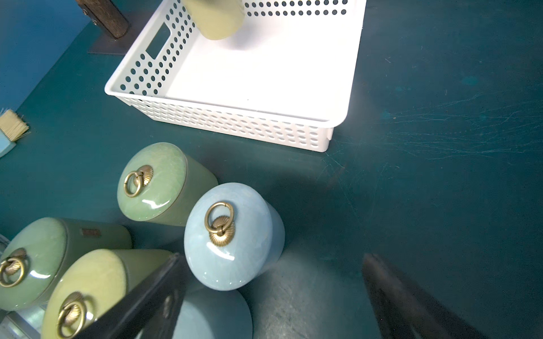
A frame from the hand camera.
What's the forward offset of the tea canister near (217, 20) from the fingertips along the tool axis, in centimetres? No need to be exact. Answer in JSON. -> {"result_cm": 26}
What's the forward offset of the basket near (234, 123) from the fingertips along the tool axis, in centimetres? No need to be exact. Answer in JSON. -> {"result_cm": 19}
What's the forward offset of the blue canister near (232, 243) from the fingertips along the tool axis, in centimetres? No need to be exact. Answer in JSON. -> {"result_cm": 5}
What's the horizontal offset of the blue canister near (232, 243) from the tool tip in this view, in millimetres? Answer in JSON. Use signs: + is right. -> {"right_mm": -33}
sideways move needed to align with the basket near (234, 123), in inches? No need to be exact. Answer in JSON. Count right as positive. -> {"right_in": -2}
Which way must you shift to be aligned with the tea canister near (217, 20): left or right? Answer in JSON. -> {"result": "left"}
